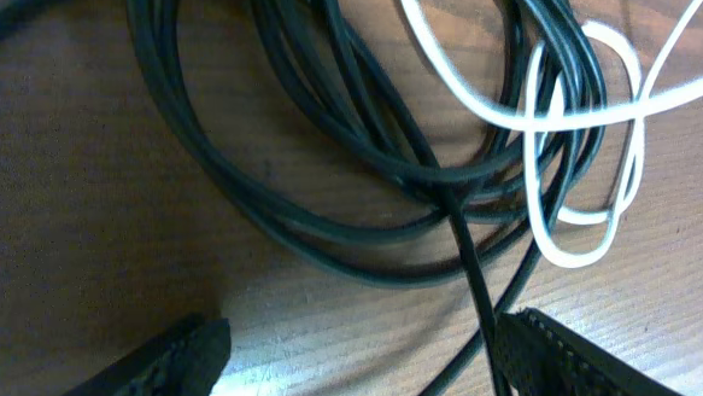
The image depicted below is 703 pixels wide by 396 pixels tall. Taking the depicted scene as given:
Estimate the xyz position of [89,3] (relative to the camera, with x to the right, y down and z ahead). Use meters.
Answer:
(-0.055, -0.041, 0.083)

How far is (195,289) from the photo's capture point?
0.316ft

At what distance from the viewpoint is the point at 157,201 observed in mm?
91

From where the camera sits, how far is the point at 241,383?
0.338ft

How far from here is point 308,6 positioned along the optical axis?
0.103 meters

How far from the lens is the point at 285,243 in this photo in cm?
10.3

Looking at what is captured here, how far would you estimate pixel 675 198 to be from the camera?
0.196 metres

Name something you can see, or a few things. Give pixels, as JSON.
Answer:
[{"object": "white cable", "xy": [539, 122]}]

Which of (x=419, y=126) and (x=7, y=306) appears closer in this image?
(x=7, y=306)

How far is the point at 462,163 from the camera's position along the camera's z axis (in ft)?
0.429

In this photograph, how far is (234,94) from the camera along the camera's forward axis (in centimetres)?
9.7

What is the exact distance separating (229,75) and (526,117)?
0.334 ft

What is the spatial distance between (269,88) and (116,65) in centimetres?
3.4

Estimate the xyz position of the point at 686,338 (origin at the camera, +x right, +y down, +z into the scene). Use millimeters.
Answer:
(189, 79, 214)

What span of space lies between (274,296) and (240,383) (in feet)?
0.079

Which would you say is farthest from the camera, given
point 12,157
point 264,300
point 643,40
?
point 643,40

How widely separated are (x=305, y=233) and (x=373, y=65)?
5.1 centimetres
